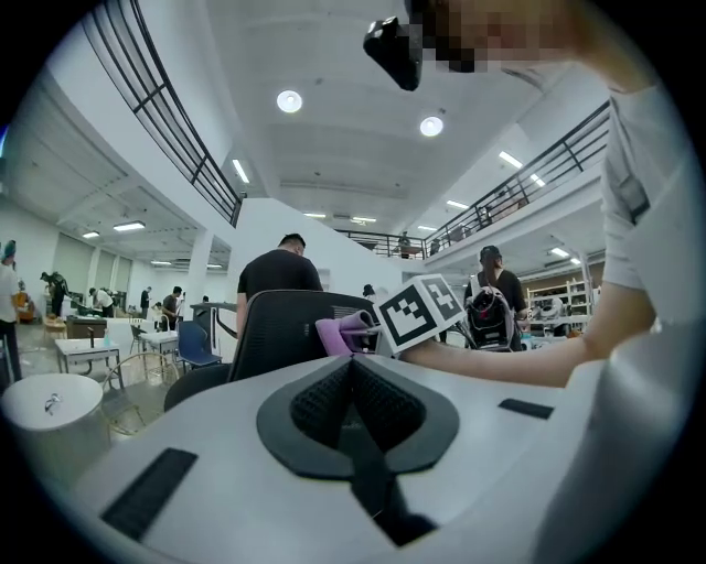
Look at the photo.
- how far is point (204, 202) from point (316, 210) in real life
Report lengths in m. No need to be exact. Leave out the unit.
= 5.8
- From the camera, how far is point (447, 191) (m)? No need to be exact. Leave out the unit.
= 5.0
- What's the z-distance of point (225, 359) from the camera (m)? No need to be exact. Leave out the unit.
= 1.8
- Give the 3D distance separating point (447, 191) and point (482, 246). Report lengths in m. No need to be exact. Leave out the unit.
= 3.1
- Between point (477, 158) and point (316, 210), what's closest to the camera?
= point (477, 158)
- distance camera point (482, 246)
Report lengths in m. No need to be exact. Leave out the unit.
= 3.1
